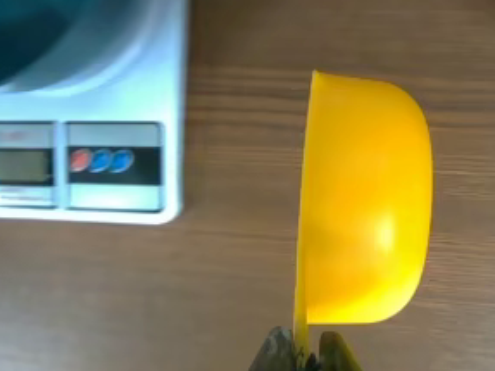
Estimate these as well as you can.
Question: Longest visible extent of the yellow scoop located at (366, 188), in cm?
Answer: approximately 4.6 cm

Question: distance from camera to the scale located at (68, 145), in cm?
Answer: approximately 35.3 cm

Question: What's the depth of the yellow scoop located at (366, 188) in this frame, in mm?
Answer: approximately 101 mm

